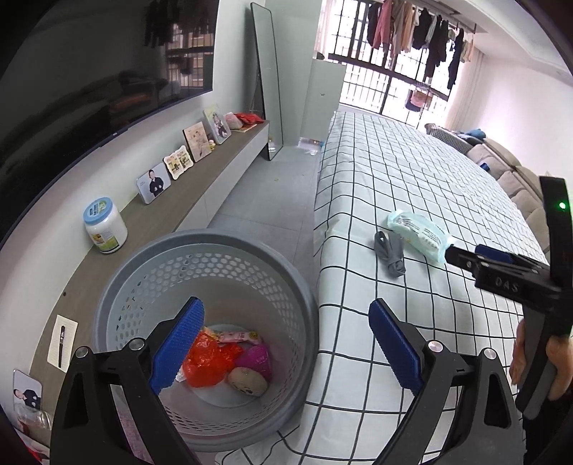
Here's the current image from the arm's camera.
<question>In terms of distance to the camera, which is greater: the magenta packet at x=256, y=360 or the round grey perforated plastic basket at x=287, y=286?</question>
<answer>The magenta packet lies farther out.</answer>
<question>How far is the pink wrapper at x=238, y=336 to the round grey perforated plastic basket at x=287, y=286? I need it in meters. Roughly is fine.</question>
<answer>Just about 0.22 meters.</answer>
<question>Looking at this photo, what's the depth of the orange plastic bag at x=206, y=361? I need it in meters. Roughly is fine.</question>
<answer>The orange plastic bag at x=206, y=361 sits about 0.31 meters away.</answer>
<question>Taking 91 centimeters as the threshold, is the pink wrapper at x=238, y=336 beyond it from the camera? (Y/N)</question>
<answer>N.</answer>
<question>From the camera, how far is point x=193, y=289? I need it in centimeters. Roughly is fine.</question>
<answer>Somewhere near 33 centimeters.</answer>
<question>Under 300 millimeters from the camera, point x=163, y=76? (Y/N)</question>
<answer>N.</answer>
